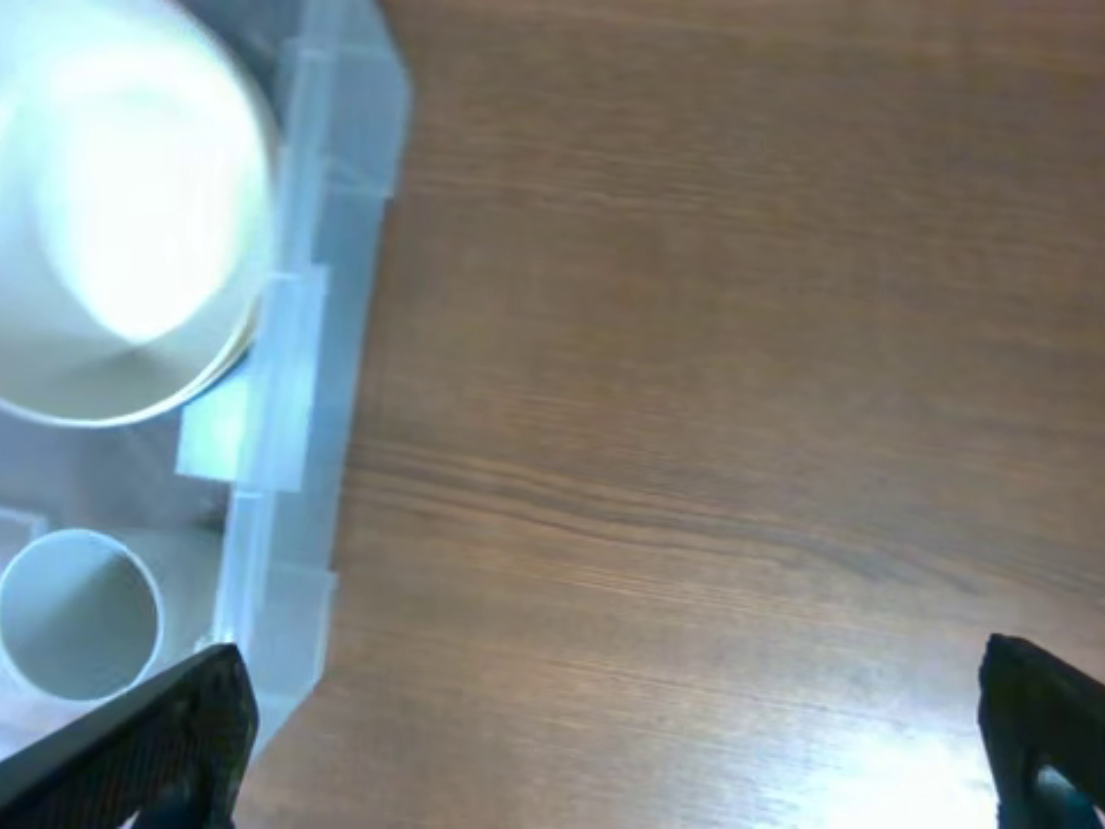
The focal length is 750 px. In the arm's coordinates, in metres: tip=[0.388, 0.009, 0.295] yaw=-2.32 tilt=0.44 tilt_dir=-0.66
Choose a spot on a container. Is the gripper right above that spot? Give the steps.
Container: at (162, 475)
Going straight down, the gripper lands at: (624, 481)
Gap right in the picture: about -0.257 m
Gap up in the picture: about 0.000 m
Picture right, in the arm's axes = (cos(yaw), sin(yaw)) = (cos(-2.32), sin(-2.32)) = (-0.681, -0.732)
Picture up, in the arm's axes = (-sin(yaw), cos(yaw)) = (0.732, -0.681)
Move = gap right * picture right + gap up * picture up = -0.257 * (-0.681, -0.732) + 0.000 * (0.732, -0.681) = (0.175, 0.188) m
Goal = tip + move = (0.388, 0.009) + (0.175, 0.188) = (0.563, 0.197) m
Length of the move = sqrt(0.175^2 + 0.188^2) = 0.257 m
Lined up (within 0.02 m)? 0.257 >= 0.02, so no
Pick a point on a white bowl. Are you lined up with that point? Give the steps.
White bowl: at (70, 123)
Going straight down, the gripper lands at: (624, 481)
Gap right in the picture: about -0.283 m
Gap up in the picture: about 0.182 m
Picture right, in the arm's axes = (cos(yaw), sin(yaw)) = (cos(-2.32), sin(-2.32)) = (-0.681, -0.732)
Picture up, in the arm's axes = (-sin(yaw), cos(yaw)) = (0.732, -0.681)
Move = gap right * picture right + gap up * picture up = -0.283 * (-0.681, -0.732) + 0.182 * (0.732, -0.681) = (0.326, 0.083) m
Goal = tip + move = (0.388, 0.009) + (0.326, 0.083) = (0.714, 0.092) m
Length of the move = sqrt(0.326^2 + 0.083^2) = 0.336 m
Lined up (within 0.02 m)? 0.336 >= 0.02, so no
